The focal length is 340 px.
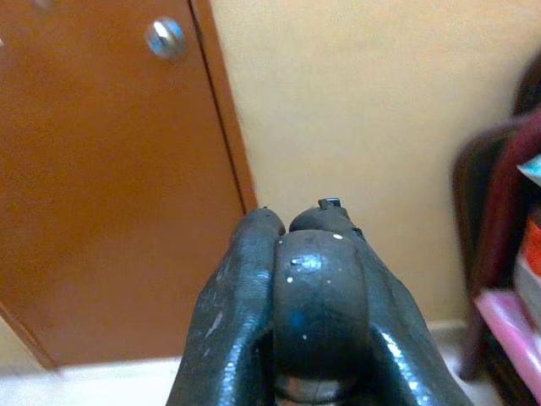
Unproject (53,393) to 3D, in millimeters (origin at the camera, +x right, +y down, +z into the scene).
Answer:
(-687, 617, 1070)

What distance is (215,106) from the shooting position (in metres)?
0.627

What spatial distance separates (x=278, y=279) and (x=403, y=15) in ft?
1.971

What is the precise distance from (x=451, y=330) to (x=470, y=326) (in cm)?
12.2

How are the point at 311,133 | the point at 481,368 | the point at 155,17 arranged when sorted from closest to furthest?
the point at 155,17
the point at 311,133
the point at 481,368

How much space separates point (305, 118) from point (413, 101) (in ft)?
0.634

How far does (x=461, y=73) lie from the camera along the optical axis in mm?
583

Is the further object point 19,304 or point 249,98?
point 19,304

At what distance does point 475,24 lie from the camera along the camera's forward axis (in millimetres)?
545

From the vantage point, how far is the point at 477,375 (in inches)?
32.51

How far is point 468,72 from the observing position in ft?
1.911

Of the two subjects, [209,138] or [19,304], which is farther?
[19,304]

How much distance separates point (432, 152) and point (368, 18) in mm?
277

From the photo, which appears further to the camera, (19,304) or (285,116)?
(19,304)

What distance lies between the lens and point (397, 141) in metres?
0.647

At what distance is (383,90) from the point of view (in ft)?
1.962

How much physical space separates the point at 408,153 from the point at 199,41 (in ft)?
1.419

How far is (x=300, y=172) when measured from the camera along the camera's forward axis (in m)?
0.693

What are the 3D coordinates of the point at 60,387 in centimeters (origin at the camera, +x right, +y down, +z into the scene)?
(-67.5, 60.7, 108.5)

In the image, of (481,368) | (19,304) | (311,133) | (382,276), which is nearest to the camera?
(382,276)

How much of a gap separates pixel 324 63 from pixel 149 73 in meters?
0.306

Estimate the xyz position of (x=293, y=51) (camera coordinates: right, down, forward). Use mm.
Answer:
(36, -245, 573)

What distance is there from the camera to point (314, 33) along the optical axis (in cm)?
55.6
